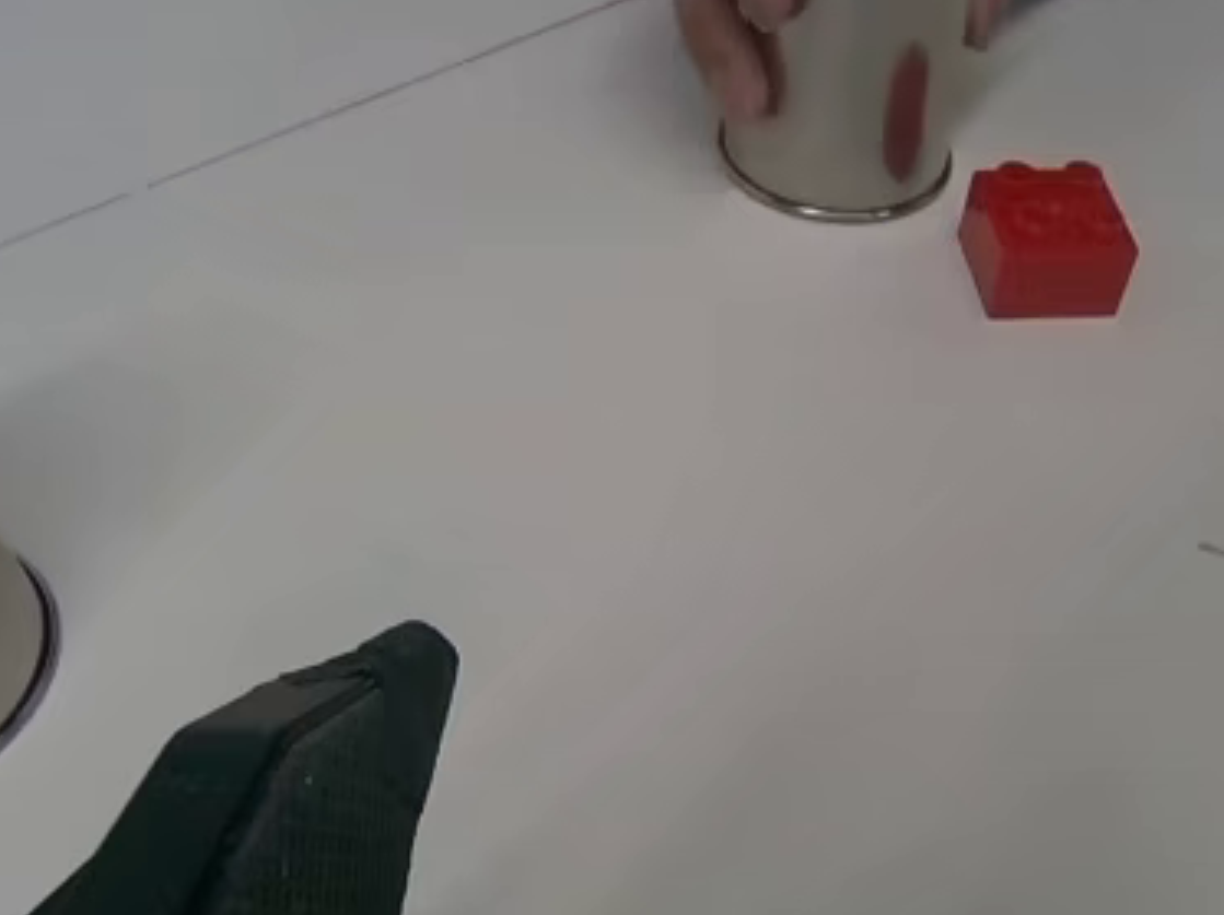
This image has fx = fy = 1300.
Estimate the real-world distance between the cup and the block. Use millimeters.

69 mm.

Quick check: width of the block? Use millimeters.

40 mm.

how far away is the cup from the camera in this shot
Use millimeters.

291 mm.

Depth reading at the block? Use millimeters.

291 mm.

